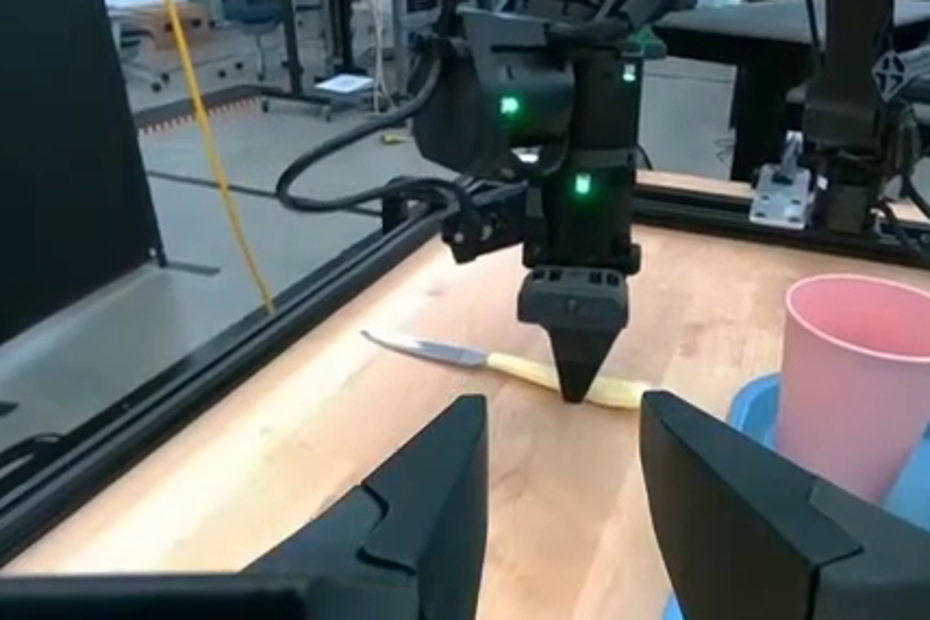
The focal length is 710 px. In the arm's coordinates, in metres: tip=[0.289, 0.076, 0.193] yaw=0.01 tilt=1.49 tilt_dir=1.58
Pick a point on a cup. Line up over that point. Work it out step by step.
Cup: at (872, 405)
Where the gripper would land: below the image
Error right in the image ≈ 0.169 m
Error up in the image ≈ 0.182 m
Image right, in the arm's axes = (cos(yaw), sin(yaw)) = (cos(0.01), sin(0.01)) = (1.000, 0.010)
Image up, in the arm's axes = (-sin(yaw), cos(yaw)) = (-0.010, 1.000)
Move = error right × image right + error up × image up = 0.169 × (1.000, 0.010) + 0.182 × (-0.010, 1.000) = (0.167, 0.184) m
Target = tip + move = (0.289, 0.076) + (0.167, 0.184) = (0.456, 0.260) m
Distance to move = √(0.167² + 0.184²) = 0.248 m
Lined up already (within 0.02 m)? 0.248 ≥ 0.02, so no
